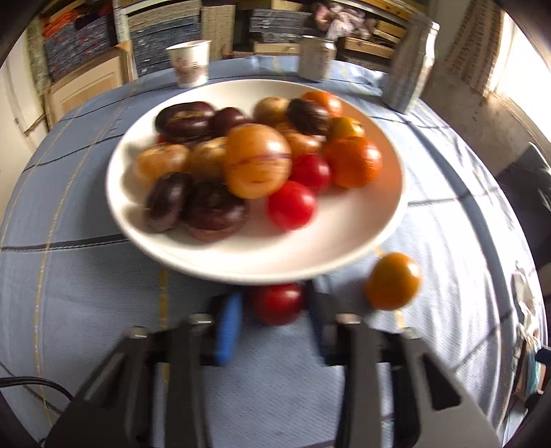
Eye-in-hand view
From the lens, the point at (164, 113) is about 13.3 cm away.
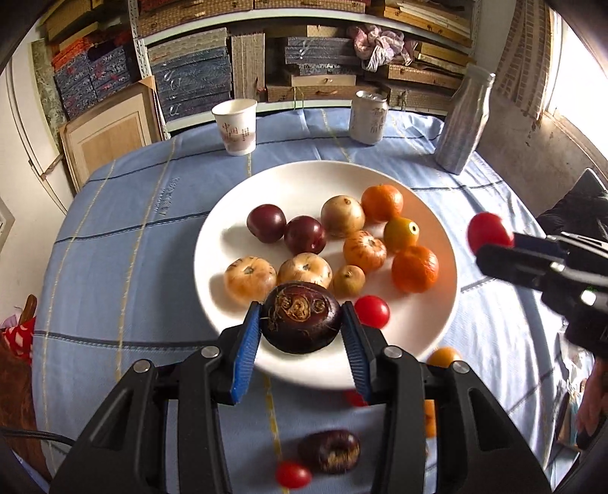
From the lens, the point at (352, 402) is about 14.5 cm away.
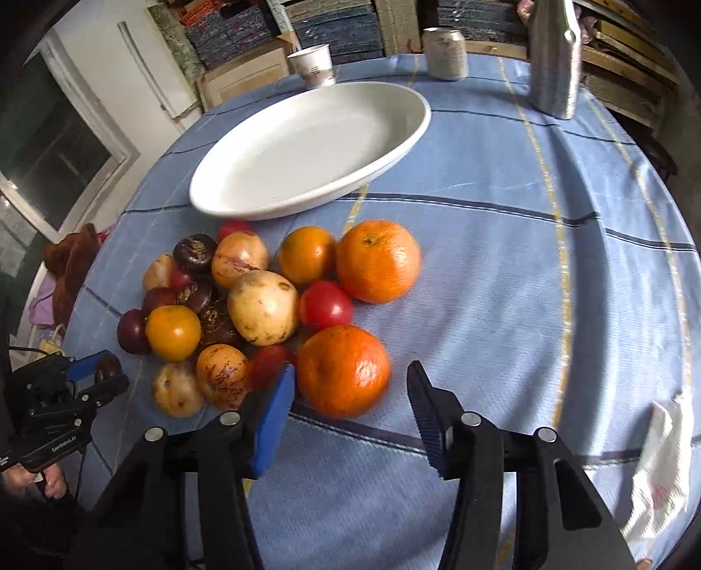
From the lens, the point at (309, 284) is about 15.8 cm away.
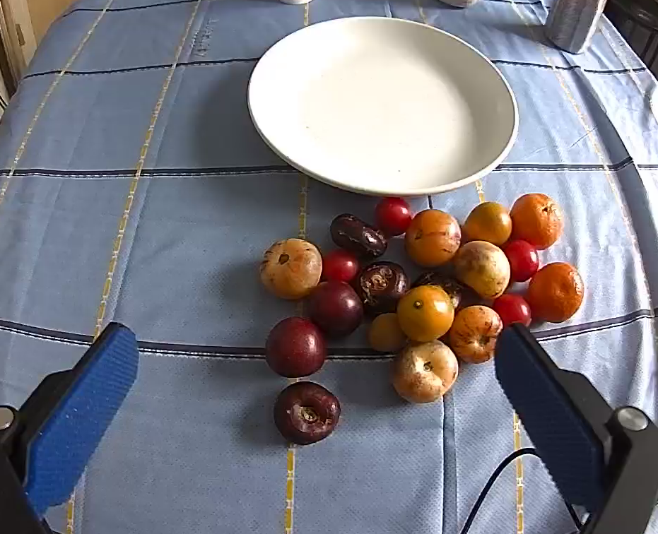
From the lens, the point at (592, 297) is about 32.1 cm away.
